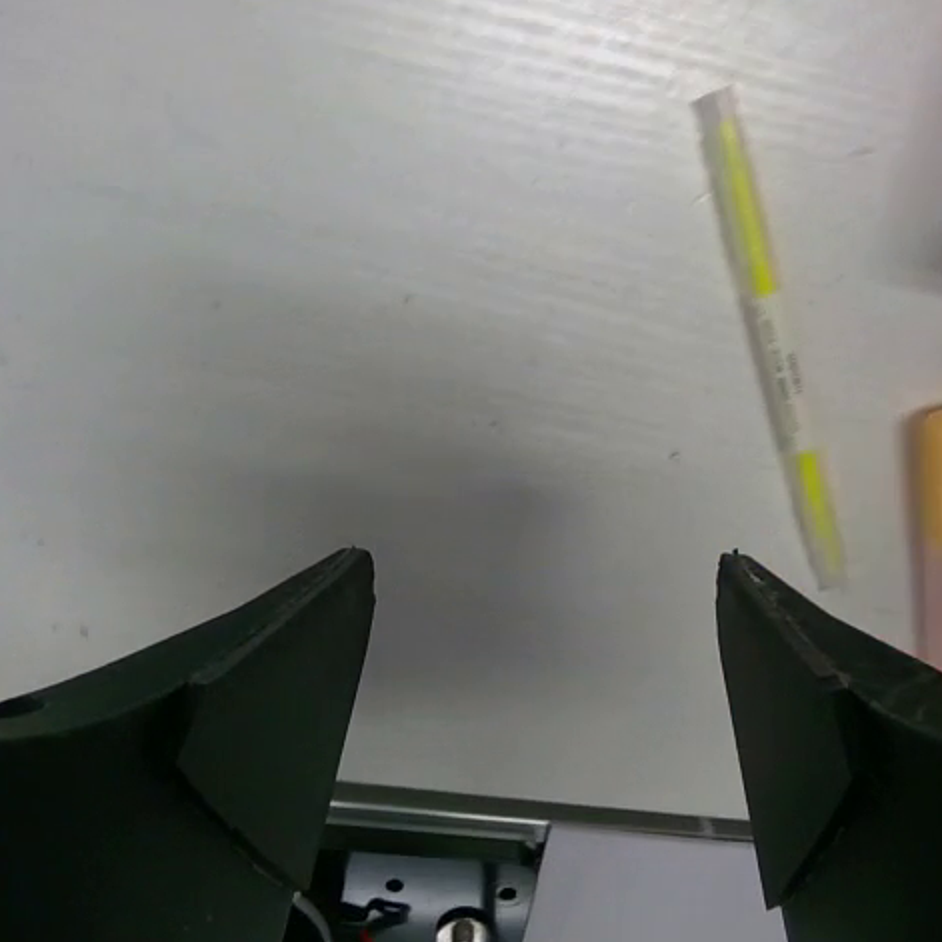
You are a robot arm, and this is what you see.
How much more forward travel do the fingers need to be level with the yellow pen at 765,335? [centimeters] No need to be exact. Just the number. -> 9
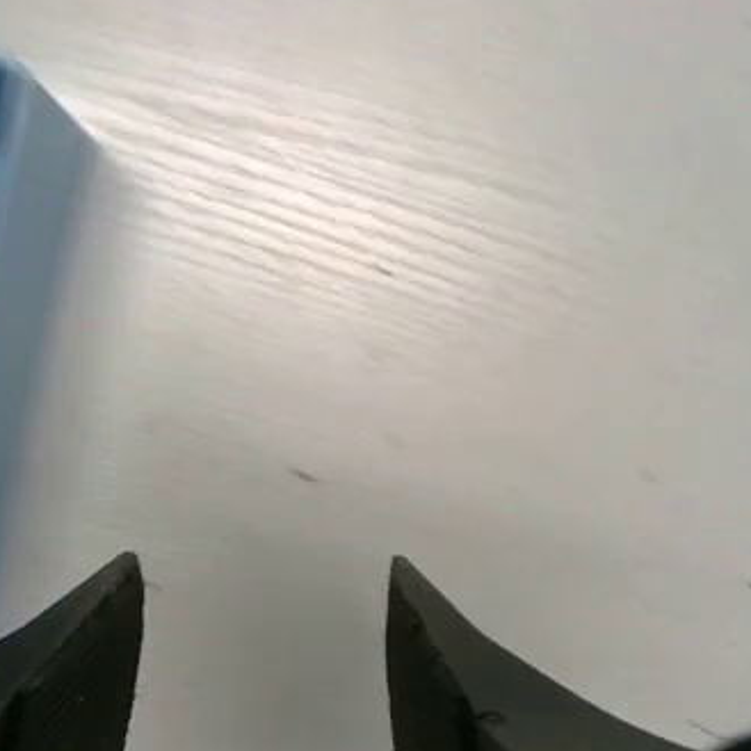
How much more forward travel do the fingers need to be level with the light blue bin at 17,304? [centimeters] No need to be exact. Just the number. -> 11
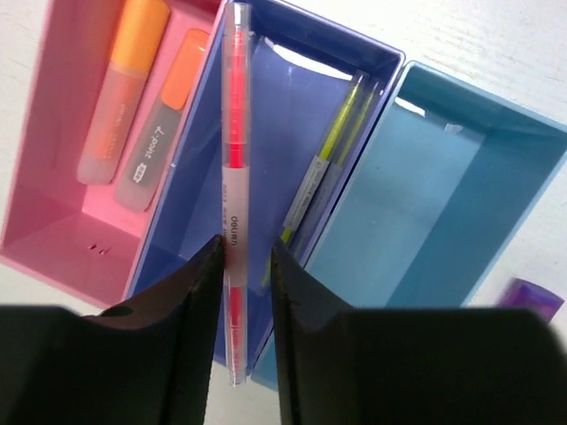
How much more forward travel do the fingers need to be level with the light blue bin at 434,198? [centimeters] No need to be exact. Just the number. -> 6
